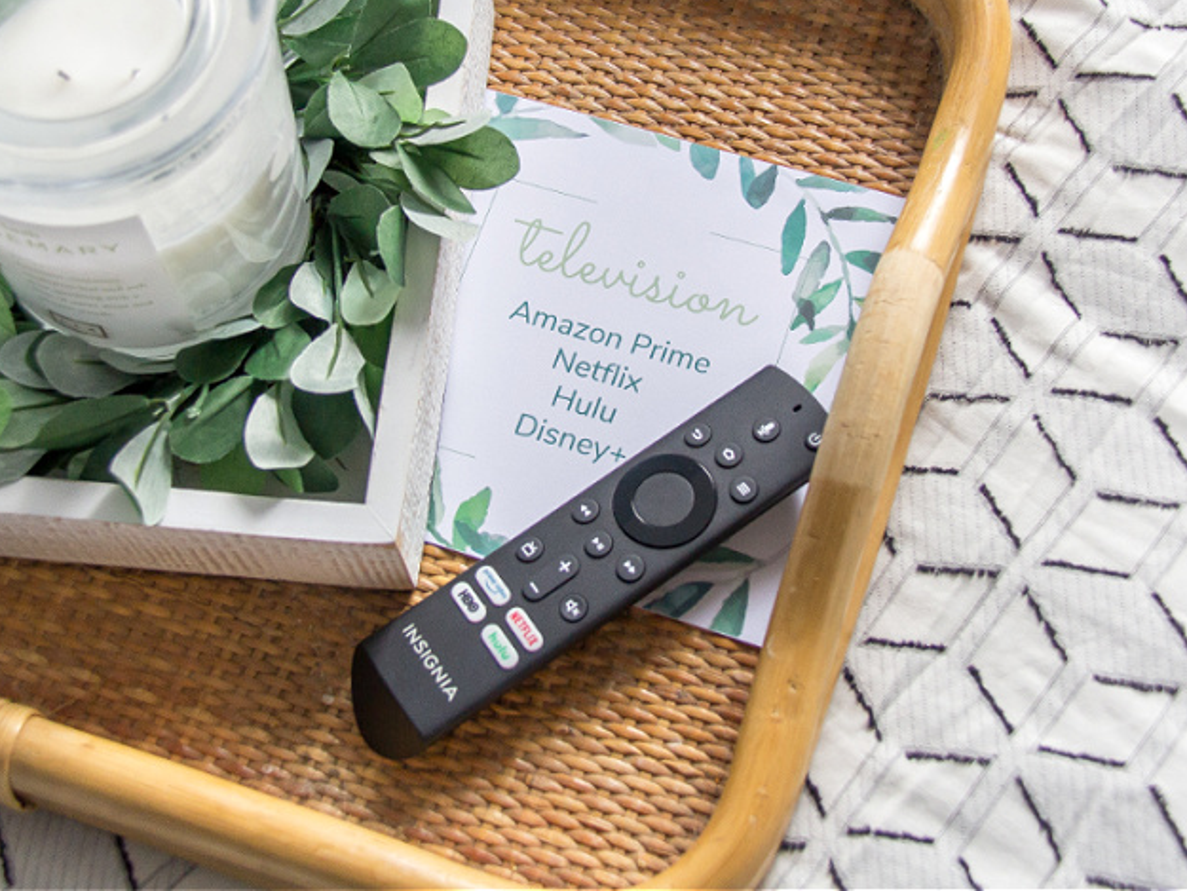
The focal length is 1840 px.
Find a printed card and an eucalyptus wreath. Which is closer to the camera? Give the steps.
Printed card: pixel (637, 329), depth: about 53.4 cm
Eucalyptus wreath: pixel (223, 380), depth: about 46.6 cm
Depths: 46.6 < 53.4
Closer: eucalyptus wreath
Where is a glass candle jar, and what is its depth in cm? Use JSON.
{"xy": [94, 76], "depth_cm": 40.7}
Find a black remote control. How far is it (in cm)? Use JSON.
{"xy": [582, 565], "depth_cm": 49.3}
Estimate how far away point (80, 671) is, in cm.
50.1
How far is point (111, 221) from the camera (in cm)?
40.4
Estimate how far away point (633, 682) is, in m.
0.50
